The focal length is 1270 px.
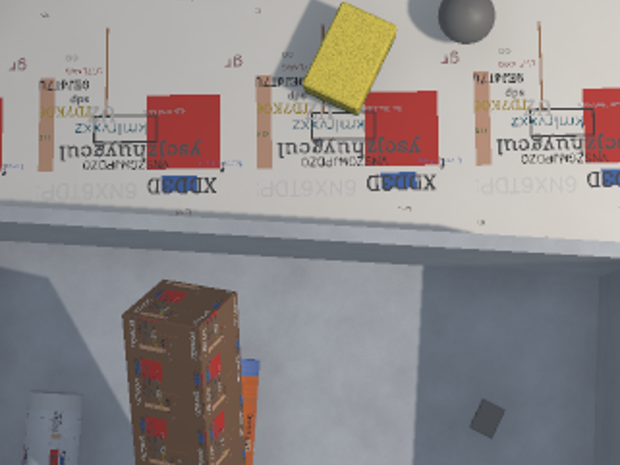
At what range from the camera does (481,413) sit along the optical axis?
1175mm

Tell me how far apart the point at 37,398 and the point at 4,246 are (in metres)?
0.156

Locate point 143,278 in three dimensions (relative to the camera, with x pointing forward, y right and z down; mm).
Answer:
(1215, -157, 44)

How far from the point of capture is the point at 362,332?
1.202 metres

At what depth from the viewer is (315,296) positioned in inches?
47.51

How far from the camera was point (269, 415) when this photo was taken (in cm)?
119.8

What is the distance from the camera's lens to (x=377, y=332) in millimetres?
1201

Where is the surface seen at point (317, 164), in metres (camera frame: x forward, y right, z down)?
(1.221, 0.007, -0.065)

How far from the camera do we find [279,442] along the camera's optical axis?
119.6 centimetres

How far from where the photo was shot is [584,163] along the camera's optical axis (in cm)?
121.0

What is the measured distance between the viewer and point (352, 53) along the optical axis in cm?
119.2
